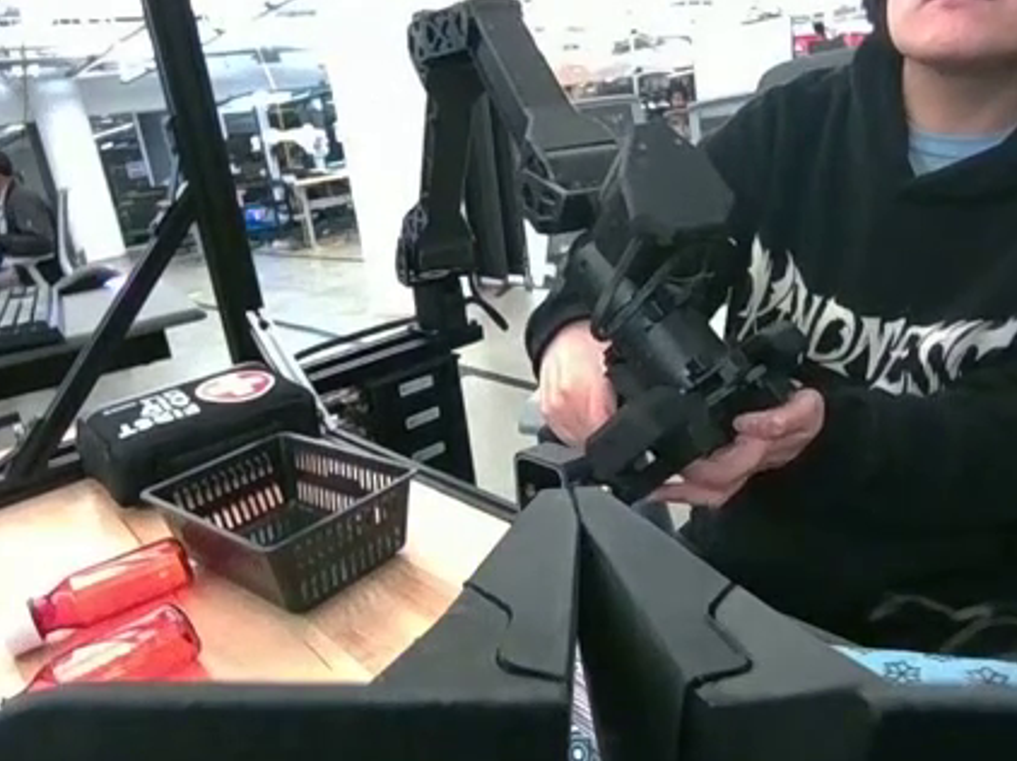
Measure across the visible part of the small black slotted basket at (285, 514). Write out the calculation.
True span ~ 14.4 cm
Opposite edges: (200, 561), (407, 469)
Span in pixels = sqrt((407 - 200)**2 + (561 - 469)**2) = 227 px
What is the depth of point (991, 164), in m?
0.49
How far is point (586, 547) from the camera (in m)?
0.09
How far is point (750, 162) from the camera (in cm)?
60.1
